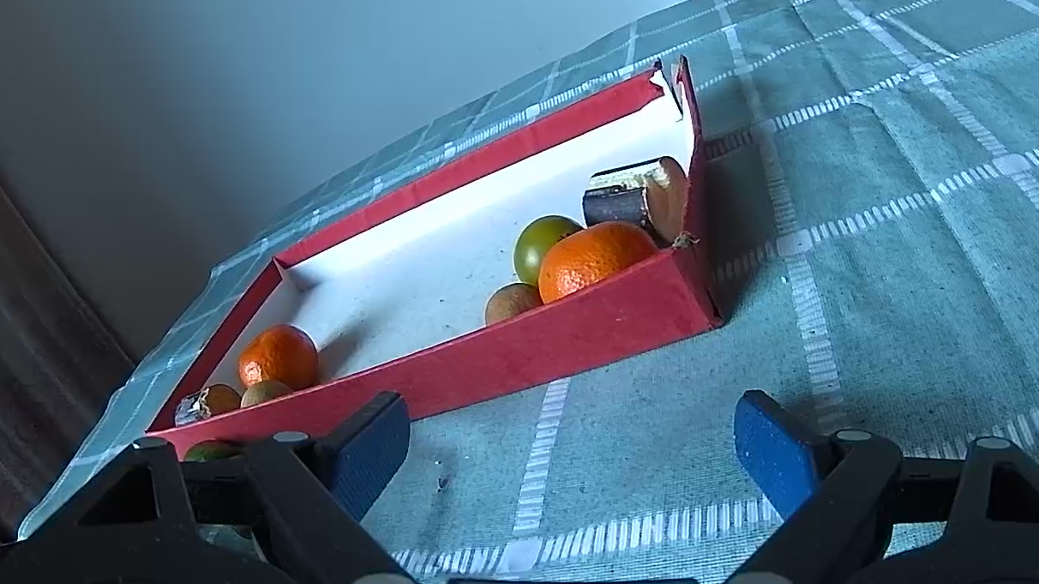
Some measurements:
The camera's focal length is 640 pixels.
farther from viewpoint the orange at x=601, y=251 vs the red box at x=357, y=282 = red box
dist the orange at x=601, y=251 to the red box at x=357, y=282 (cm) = 25
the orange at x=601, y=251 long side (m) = 0.04
